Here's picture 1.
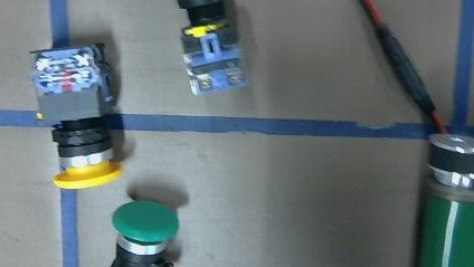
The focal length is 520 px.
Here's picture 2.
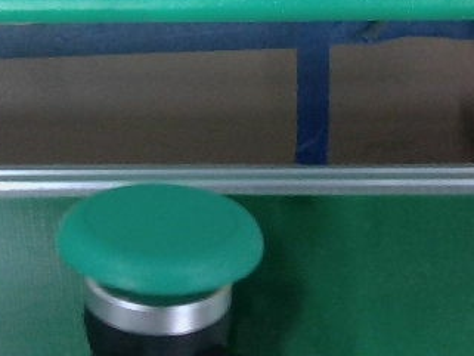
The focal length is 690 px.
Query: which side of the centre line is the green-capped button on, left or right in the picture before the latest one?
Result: left
